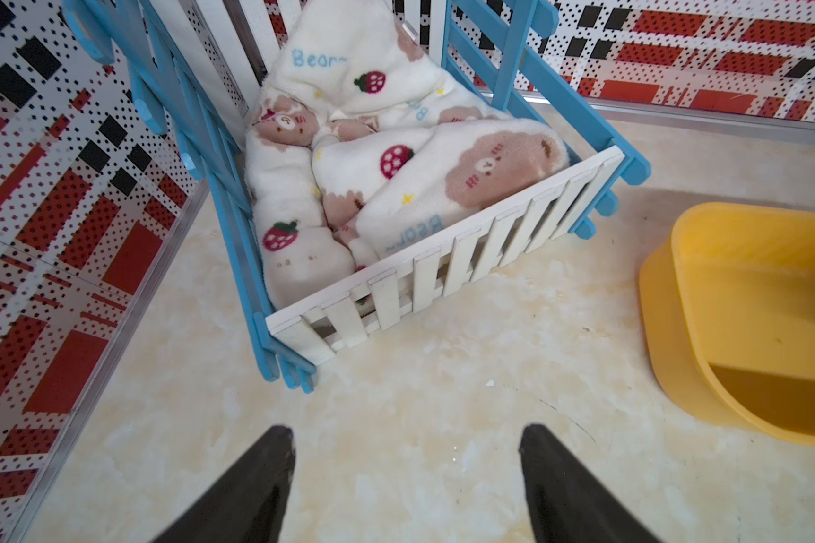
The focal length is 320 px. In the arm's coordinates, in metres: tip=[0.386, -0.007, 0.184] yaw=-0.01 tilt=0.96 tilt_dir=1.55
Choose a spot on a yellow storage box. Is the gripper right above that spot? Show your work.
Yellow storage box: at (746, 282)
Where the gripper would land: (402, 446)
Gap right in the image ≈ 0.317 m
Gap up in the image ≈ 0.122 m
Image right, in the arm's axes = (cos(yaw), sin(yaw)) = (cos(-0.01), sin(-0.01)) = (1.000, -0.010)
Image up, in the arm's axes = (-sin(yaw), cos(yaw)) = (0.010, 1.000)
Move = gap right * image right + gap up * image up = 0.317 * (1.000, -0.010) + 0.122 * (0.010, 1.000) = (0.318, 0.119) m
New position = tip + move = (0.386, -0.007) + (0.318, 0.119) = (0.704, 0.112) m
Length of the move = sqrt(0.318^2 + 0.119^2) = 0.340 m
Lined up (within 0.02 m)? 0.340 >= 0.02, so no
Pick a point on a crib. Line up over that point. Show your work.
Crib: at (299, 335)
Where the gripper would land: (402, 446)
Gap right in the image ≈ -0.067 m
Gap up in the image ≈ 0.059 m
Image right, in the arm's axes = (cos(yaw), sin(yaw)) = (cos(-0.01), sin(-0.01)) = (1.000, -0.010)
Image up, in the arm's axes = (-sin(yaw), cos(yaw)) = (0.010, 1.000)
Move = gap right * image right + gap up * image up = -0.067 * (1.000, -0.010) + 0.059 * (0.010, 1.000) = (-0.066, 0.060) m
New position = tip + move = (0.386, -0.007) + (-0.066, 0.060) = (0.320, 0.053) m
Length of the move = sqrt((-0.066)^2 + 0.060^2) = 0.089 m
Lined up to begin with (within 0.02 m)? 0.089 >= 0.02, so no
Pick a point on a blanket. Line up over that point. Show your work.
Blanket: at (380, 152)
Where the gripper would land: (402, 446)
Gap right in the image ≈ -0.018 m
Gap up in the image ≈ 0.212 m
Image right, in the arm's axes = (cos(yaw), sin(yaw)) = (cos(-0.01), sin(-0.01)) = (1.000, -0.010)
Image up, in the arm's axes = (-sin(yaw), cos(yaw)) = (0.010, 1.000)
Move = gap right * image right + gap up * image up = -0.018 * (1.000, -0.010) + 0.212 * (0.010, 1.000) = (-0.016, 0.212) m
New position = tip + move = (0.386, -0.007) + (-0.016, 0.212) = (0.370, 0.205) m
Length of the move = sqrt((-0.016)^2 + 0.212^2) = 0.213 m
Lined up to begin with (within 0.02 m)? 0.213 >= 0.02, so no
